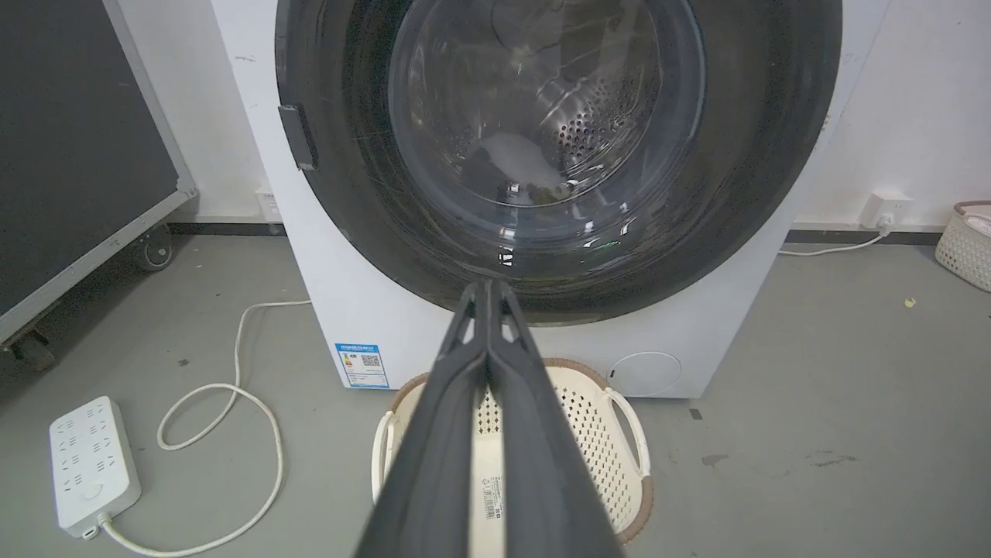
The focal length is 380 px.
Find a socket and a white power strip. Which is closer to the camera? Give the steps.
Socket: at (889, 202), depth ≈ 93.8 cm
White power strip: at (97, 487), depth ≈ 51.9 cm
Compare the depths: 51.9 < 93.8
Answer: white power strip
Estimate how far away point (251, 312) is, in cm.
86.7
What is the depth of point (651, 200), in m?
0.41
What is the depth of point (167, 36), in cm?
83.4
